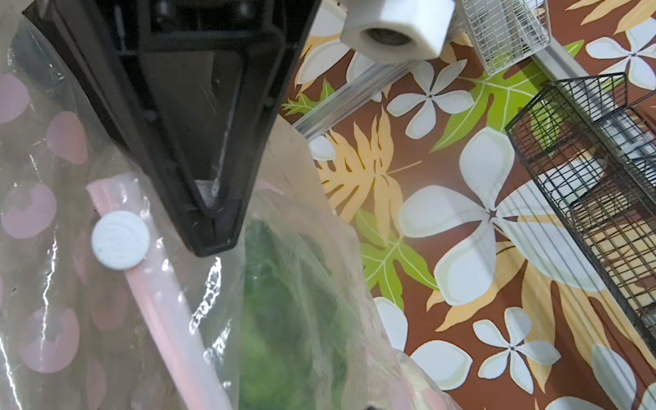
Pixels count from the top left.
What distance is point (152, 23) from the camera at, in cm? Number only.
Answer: 8.8
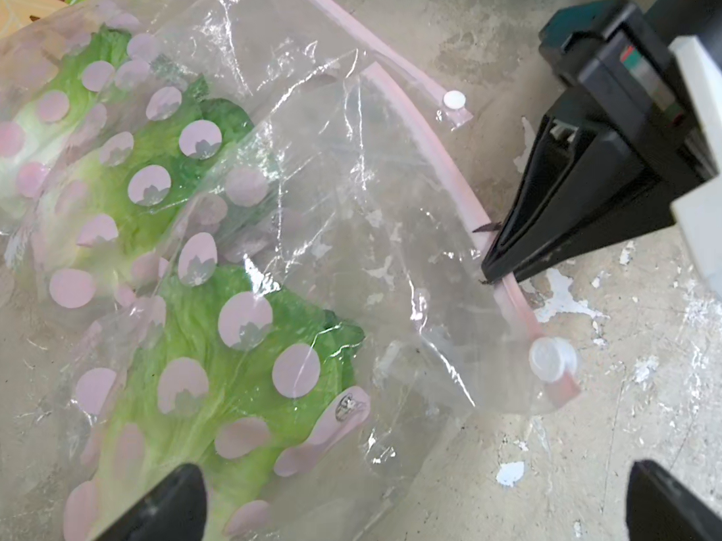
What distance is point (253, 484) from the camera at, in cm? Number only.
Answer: 24.7
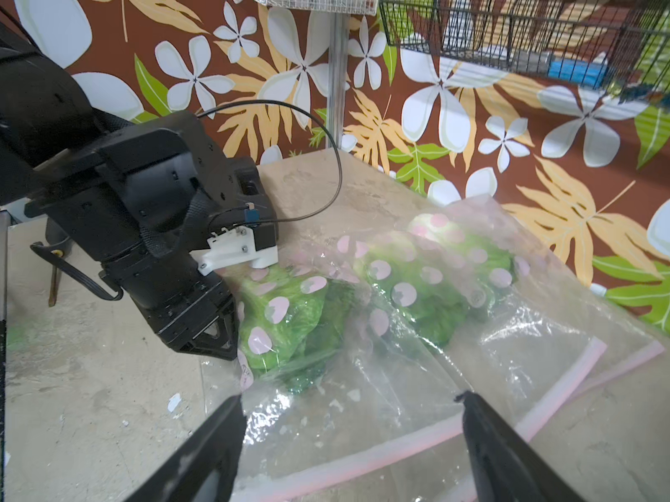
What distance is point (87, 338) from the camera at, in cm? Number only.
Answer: 35.9
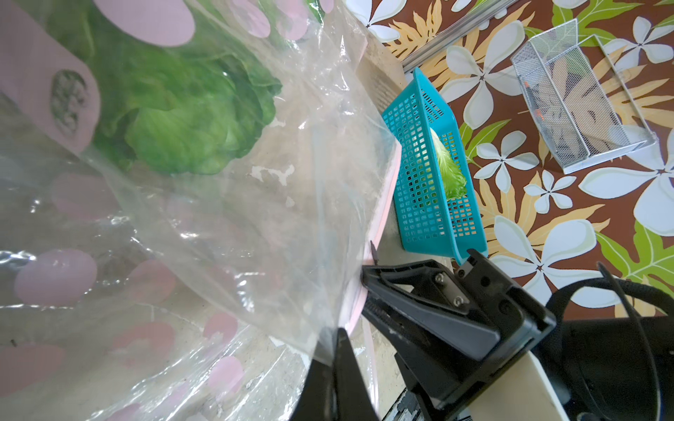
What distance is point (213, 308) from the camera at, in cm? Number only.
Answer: 19.4
